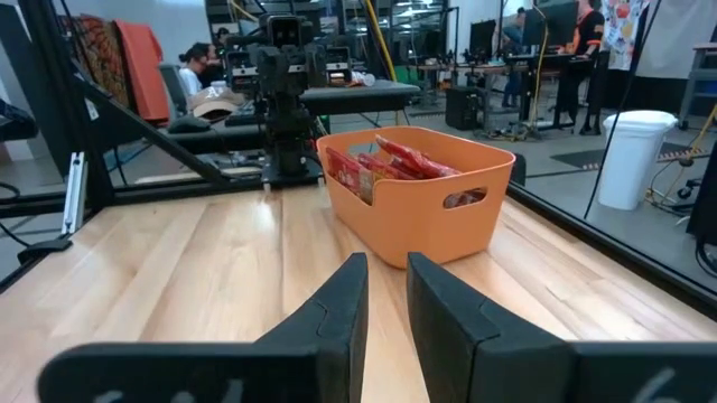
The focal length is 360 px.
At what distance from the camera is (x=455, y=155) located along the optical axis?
0.536 m

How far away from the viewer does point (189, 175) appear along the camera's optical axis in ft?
2.592

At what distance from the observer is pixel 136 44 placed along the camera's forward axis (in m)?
3.429

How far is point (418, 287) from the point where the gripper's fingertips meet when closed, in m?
0.023

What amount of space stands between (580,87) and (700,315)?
475.7 cm

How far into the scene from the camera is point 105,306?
398 mm

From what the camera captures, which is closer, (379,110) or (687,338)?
(687,338)

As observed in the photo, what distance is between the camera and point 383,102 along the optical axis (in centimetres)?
104.1

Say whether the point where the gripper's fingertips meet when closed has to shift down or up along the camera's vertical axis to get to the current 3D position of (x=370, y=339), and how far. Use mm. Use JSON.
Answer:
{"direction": "down", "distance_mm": 107}

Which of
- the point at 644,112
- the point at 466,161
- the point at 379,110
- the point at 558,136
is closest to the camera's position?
the point at 466,161

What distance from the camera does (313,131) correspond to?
73.2 cm

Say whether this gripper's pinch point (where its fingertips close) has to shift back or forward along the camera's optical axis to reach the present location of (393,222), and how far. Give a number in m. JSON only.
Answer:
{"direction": "forward", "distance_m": 0.293}

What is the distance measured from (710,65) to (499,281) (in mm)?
4856

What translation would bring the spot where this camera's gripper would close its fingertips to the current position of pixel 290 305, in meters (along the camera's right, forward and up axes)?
(-0.081, 0.276, -0.090)

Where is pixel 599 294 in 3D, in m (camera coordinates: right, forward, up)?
(0.256, 0.376, -0.096)

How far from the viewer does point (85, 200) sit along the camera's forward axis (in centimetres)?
66.4

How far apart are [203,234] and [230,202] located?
0.134 meters

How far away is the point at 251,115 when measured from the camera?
40.99 inches

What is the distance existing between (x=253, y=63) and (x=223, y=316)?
361 mm

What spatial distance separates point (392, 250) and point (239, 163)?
1.979 ft

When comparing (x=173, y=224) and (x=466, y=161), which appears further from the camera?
(x=173, y=224)

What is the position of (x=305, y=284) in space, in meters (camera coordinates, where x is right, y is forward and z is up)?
(-0.060, 0.419, -0.094)

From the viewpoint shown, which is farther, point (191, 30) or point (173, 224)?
point (191, 30)

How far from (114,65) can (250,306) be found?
400.8cm

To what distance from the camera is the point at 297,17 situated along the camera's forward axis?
0.546m

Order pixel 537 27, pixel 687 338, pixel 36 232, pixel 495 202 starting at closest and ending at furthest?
pixel 687 338, pixel 495 202, pixel 36 232, pixel 537 27

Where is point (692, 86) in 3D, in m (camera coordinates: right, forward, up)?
(3.447, 3.669, 1.199)
